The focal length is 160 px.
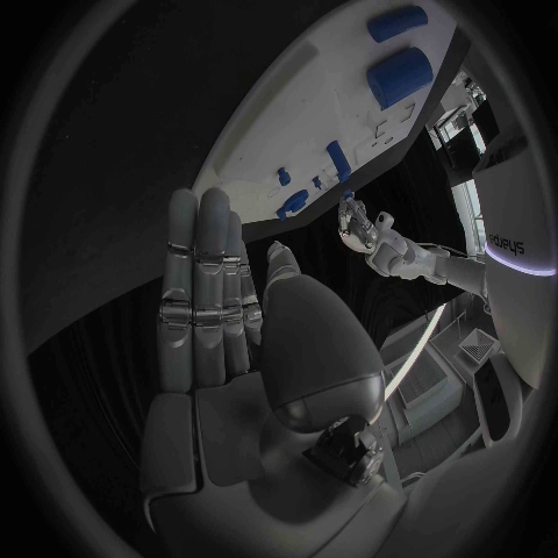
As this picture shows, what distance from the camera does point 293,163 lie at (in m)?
0.164

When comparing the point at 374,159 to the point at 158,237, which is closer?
the point at 158,237

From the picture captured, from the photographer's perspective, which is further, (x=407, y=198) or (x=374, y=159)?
(x=407, y=198)

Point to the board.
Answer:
(337, 106)

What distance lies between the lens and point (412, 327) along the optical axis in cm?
182.9

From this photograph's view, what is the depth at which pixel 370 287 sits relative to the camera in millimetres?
1320

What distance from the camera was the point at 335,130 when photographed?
0.446 feet

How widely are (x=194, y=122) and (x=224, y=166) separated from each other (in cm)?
3.8

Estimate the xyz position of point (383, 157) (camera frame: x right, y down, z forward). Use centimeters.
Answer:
(33.5, -30.1, 36.2)

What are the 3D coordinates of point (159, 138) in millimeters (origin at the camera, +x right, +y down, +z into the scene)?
(-79, -76, 72)

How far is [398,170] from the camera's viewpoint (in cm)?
109.5

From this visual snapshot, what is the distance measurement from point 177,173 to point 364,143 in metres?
0.293

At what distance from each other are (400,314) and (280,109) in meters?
1.823

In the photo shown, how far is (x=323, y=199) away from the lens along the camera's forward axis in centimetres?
52.1

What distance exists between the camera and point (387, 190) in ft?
4.113

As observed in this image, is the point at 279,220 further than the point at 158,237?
Yes

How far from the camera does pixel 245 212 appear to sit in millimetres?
253

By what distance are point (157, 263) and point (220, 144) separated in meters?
0.200
